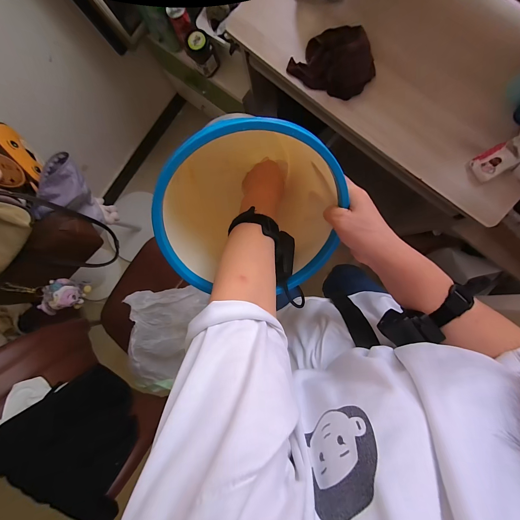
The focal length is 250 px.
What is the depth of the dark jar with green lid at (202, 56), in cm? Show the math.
Opposite edges: (188, 33), (217, 70)
Physical size ~ 15.1 cm
Size in the image = sqrt((217 - 188)**2 + (70 - 33)**2) = 47 px
Distance = focal length * physical size / size in the image = 250 * 15.1 / 47 = 80.3 cm
